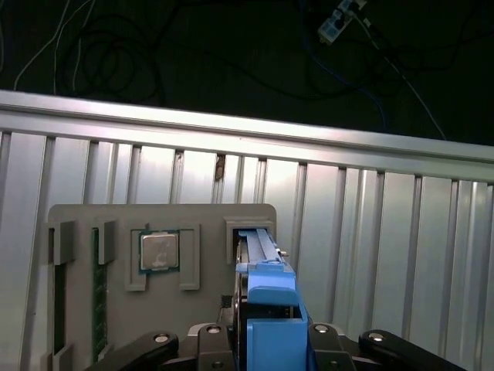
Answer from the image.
Q: I need the actual distance from the grey holder plate at pixel x=86, y=217 to the ribbed aluminium table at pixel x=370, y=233, not the on-screen one.
A: 10.6 inches
Q: i wonder if the processor chip is wider than 0.54 inches
A: Yes
Q: Tell me how far into the scene the processor chip sits, measured from the camera.
A: 10.6 inches
